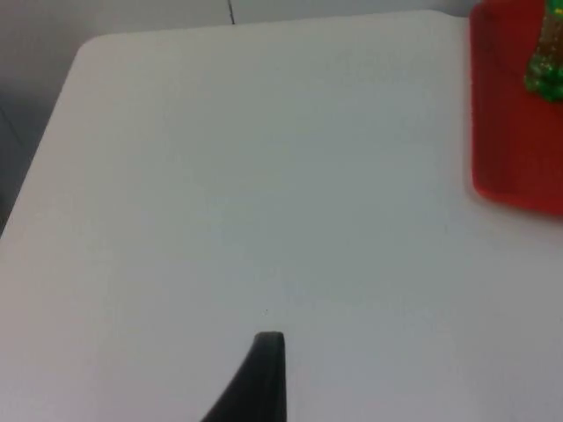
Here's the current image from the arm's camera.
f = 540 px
Prompt: Please identify which of the surface at <73, 25> and the tray near <510, 132> is nearest the camera.
Response: The tray near <510, 132>

Prompt: Next: depth of the surface at <302, 224> minus depth of the surface at <515, 313>.
Response: 0.08 m

Prompt: Of the surface at <322, 304> and the surface at <85, 91>, which is a longer way from the camera?
Response: The surface at <85, 91>

